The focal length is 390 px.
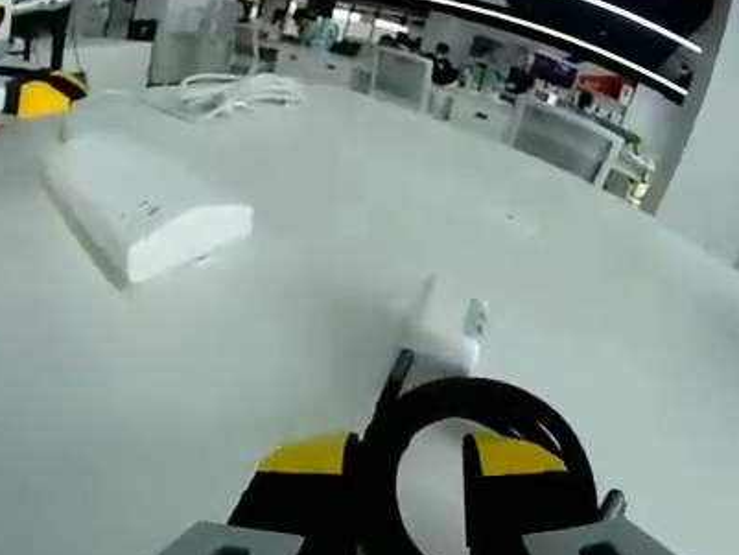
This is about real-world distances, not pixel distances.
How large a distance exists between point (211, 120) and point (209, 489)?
1.601 ft

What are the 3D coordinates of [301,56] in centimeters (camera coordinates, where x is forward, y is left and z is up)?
(264.7, 56.5, 168.7)

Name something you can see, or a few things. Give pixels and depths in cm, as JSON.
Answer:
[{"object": "charger", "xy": [445, 329], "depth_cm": 16.3}]

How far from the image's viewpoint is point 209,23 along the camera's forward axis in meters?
3.16

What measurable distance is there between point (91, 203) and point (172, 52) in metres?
4.46

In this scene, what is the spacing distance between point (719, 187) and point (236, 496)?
2822mm

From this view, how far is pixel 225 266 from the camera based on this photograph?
237 millimetres

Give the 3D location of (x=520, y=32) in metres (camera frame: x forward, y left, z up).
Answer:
(4.096, -1.881, 3.208)

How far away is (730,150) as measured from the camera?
158.5 cm

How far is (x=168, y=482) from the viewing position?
11.3 cm

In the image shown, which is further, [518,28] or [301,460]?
[518,28]

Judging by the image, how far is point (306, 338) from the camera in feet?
0.67

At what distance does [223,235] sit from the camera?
0.24 meters

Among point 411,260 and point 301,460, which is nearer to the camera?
point 301,460

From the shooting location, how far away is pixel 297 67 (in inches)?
105.06

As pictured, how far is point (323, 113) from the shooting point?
0.66 metres

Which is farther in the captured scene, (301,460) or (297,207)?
(297,207)

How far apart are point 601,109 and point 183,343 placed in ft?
17.90
